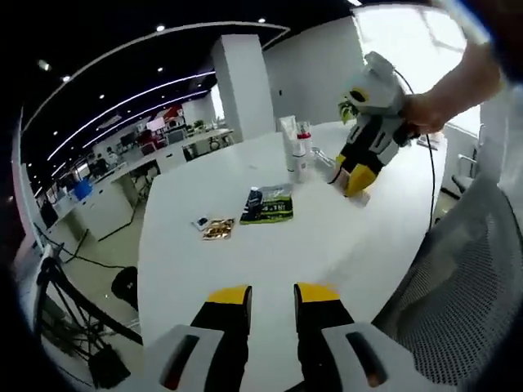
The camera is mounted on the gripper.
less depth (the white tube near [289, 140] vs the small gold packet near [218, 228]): The small gold packet.
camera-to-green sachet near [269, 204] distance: 40.2 cm.
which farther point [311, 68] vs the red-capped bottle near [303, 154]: Point [311, 68].
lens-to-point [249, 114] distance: 257.8 cm.
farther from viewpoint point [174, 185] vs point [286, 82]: Point [286, 82].
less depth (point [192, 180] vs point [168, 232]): Point [168, 232].
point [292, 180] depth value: 49.1 cm.
